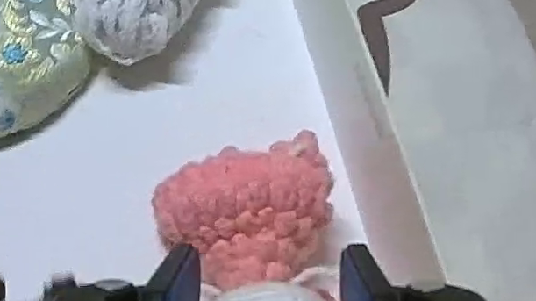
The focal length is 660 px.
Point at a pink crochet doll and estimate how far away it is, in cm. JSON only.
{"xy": [254, 214], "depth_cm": 20.8}
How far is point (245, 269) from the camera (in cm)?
20.4
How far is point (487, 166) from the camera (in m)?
0.26
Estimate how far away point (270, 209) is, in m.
0.21
